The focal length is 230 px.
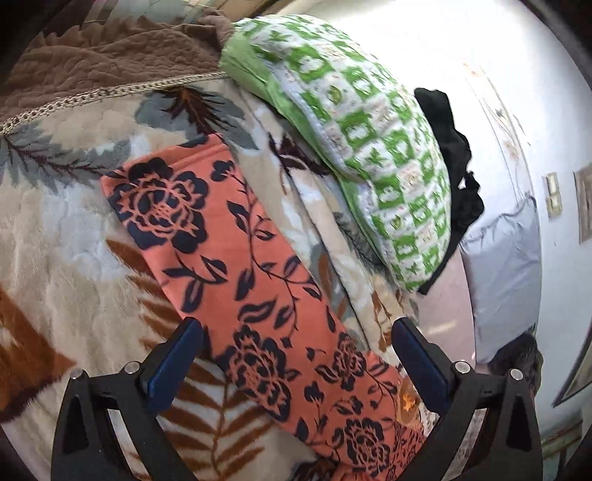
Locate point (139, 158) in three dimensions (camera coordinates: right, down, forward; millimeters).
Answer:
(-102, -63, 114)

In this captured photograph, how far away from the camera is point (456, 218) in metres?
0.43

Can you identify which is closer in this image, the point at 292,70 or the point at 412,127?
the point at 292,70

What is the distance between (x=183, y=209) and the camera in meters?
0.14

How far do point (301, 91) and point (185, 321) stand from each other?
0.781 feet

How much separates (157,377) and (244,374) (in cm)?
8.3

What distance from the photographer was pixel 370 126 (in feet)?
0.73

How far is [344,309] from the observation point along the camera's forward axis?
0.906ft

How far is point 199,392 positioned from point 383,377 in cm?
23.3

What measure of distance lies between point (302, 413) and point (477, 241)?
0.69 meters

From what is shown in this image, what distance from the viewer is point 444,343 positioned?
1.740ft

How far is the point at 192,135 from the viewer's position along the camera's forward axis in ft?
0.56

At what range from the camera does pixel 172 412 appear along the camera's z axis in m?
0.09

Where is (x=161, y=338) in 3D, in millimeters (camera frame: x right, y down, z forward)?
(-78, 49, 109)

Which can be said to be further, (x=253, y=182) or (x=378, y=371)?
(x=378, y=371)

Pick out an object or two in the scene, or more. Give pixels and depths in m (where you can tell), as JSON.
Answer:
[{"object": "leaf-print fleece blanket", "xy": [66, 236]}, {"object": "brown quilted cover", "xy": [96, 55]}, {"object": "orange floral garment", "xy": [236, 266], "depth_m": 0.166}]

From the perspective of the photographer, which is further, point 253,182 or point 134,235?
point 253,182

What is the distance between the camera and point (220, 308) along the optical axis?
0.467 ft
